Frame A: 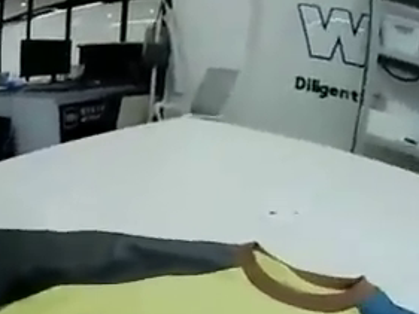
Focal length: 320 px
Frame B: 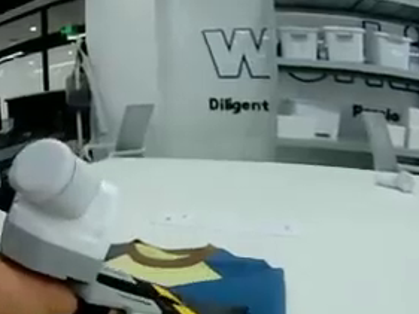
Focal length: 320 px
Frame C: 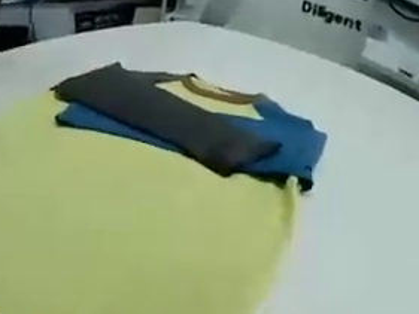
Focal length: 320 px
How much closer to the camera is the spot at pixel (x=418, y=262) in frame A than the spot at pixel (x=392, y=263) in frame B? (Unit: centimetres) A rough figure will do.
9cm

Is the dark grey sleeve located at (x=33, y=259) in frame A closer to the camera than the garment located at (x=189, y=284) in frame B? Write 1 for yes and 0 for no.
1

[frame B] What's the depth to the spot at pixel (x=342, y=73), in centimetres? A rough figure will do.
254cm

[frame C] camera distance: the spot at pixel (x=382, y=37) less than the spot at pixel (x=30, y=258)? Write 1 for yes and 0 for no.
0

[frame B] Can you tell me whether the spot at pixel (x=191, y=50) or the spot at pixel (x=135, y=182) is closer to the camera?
the spot at pixel (x=135, y=182)

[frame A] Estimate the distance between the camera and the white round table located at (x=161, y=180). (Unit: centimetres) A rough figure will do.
49cm

